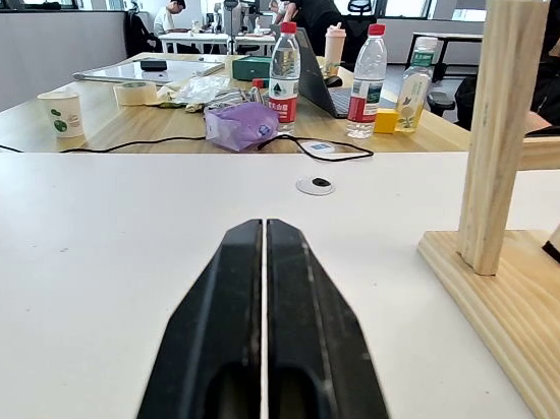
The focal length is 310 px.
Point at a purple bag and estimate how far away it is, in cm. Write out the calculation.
Position in the image: (245, 124)
Edges: (207, 133), (277, 120)
Apparent size = √((277 - 207)² + (133 - 120)²) = 71 px
Actual size ≈ 14.3 cm
Distance = focal length · actual size / apparent size = 310 · 14.3 / 71 = 62.4 cm
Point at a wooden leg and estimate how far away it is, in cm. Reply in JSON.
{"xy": [515, 22], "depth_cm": 19.5}
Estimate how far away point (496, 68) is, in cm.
21.4
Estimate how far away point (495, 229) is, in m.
0.257
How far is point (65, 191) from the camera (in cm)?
40.7
